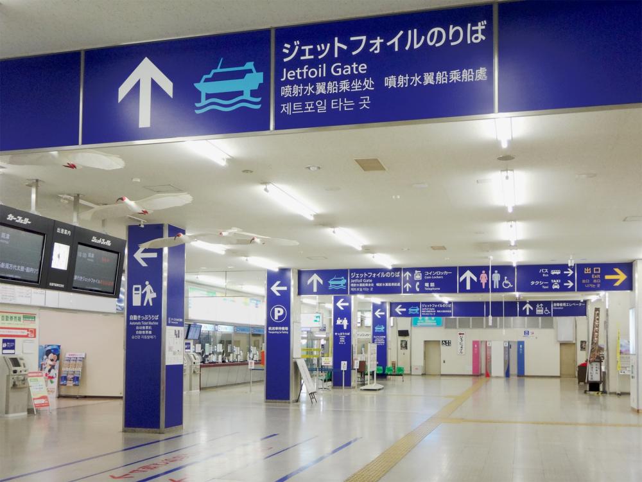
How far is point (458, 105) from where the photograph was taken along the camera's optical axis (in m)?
3.86

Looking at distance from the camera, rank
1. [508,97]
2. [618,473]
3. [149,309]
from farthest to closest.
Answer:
[149,309], [618,473], [508,97]

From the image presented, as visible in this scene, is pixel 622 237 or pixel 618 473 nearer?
pixel 618 473

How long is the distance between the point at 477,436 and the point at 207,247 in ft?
21.4

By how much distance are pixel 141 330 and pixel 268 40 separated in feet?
25.6

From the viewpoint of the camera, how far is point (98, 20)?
4504 millimetres

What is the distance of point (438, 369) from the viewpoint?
113ft

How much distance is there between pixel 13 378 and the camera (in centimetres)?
1350

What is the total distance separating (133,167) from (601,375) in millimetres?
17866

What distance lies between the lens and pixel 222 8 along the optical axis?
14.1ft

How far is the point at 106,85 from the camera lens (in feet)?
15.2

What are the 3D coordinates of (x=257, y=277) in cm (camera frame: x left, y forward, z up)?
(185, 1988, -106)

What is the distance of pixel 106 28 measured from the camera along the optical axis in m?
4.59

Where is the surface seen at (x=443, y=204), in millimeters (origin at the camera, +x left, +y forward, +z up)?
(-1787, 9875, 536)

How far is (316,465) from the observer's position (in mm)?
8117

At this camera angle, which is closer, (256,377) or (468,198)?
(468,198)

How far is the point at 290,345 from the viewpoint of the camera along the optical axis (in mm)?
16656

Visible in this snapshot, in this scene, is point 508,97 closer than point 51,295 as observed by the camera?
Yes

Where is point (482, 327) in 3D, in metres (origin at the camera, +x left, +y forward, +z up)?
(-8.05, 33.88, -4.30)

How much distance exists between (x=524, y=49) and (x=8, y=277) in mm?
4966

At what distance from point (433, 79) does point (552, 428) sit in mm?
9667

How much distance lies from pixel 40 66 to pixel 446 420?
10.4 m

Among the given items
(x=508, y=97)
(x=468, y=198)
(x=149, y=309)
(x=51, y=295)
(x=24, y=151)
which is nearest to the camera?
(x=508, y=97)
